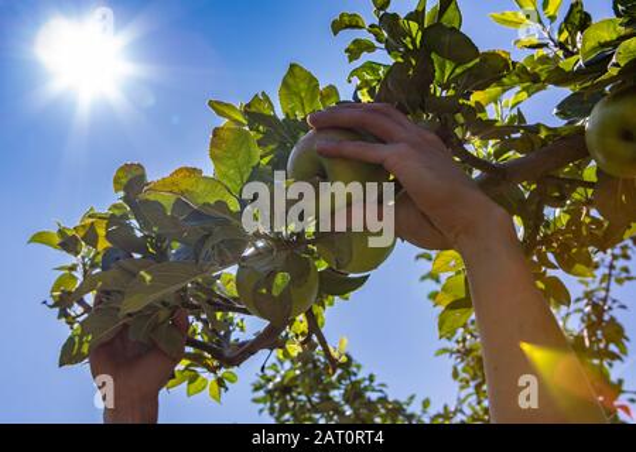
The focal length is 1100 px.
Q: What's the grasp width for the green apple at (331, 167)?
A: 0.074 m
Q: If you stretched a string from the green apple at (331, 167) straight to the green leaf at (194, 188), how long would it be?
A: 0.104 m
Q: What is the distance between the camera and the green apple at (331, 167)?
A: 0.815 m
